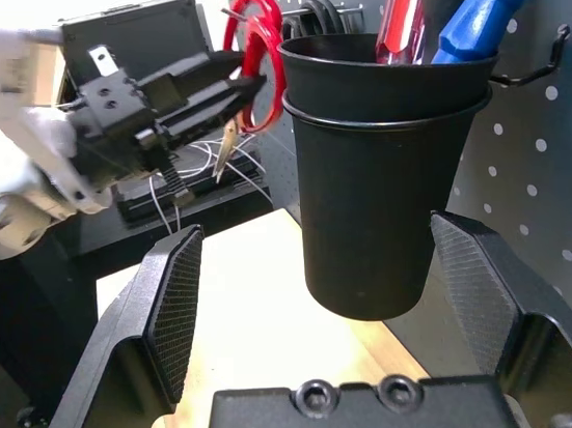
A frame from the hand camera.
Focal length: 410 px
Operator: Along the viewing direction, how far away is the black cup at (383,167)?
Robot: The black cup at (383,167) sits about 14.5 centimetres away.
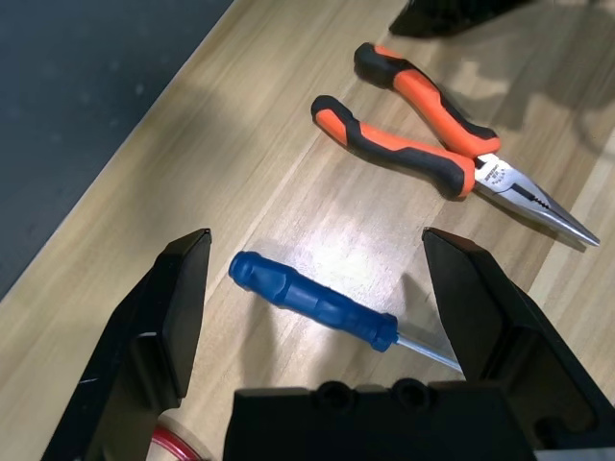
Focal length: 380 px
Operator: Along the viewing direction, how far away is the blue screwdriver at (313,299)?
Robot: The blue screwdriver at (313,299) sits about 18.4 centimetres away.
